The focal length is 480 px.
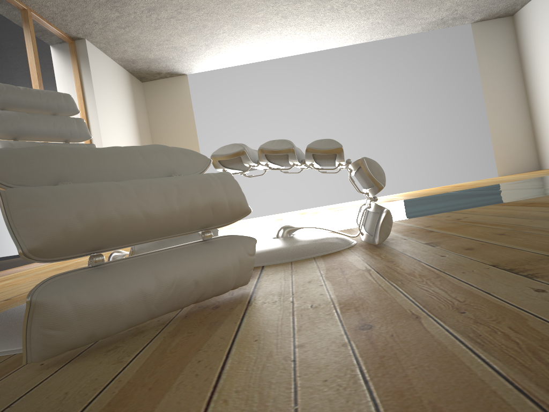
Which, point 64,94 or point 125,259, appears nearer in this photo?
point 125,259

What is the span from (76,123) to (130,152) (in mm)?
1571

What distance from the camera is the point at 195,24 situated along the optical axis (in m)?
5.68

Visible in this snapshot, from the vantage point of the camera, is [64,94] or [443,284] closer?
[443,284]

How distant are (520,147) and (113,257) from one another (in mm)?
7062

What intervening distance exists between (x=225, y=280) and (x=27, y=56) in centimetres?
430

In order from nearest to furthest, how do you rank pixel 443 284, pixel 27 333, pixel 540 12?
pixel 27 333, pixel 443 284, pixel 540 12

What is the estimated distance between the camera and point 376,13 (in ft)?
20.8

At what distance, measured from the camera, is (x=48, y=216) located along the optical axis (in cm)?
77

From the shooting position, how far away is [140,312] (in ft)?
2.89

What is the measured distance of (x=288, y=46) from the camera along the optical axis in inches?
279

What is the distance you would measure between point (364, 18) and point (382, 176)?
18.0ft

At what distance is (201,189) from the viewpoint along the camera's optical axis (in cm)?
104

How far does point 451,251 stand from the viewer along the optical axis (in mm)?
1242

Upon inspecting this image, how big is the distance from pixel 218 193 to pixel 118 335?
36 centimetres

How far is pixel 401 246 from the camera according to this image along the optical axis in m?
1.50

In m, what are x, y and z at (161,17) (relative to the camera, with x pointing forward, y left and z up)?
(5.34, 1.27, 1.95)

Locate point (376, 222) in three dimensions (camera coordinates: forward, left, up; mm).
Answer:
(1549, -331, -102)

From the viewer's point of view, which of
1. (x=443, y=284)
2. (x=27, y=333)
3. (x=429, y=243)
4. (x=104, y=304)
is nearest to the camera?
(x=27, y=333)

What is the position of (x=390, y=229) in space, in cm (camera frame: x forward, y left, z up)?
(155, -38, -12)

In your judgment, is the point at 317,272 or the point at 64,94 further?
the point at 64,94

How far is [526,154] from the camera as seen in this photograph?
7411mm

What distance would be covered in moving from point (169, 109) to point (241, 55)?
1486 millimetres
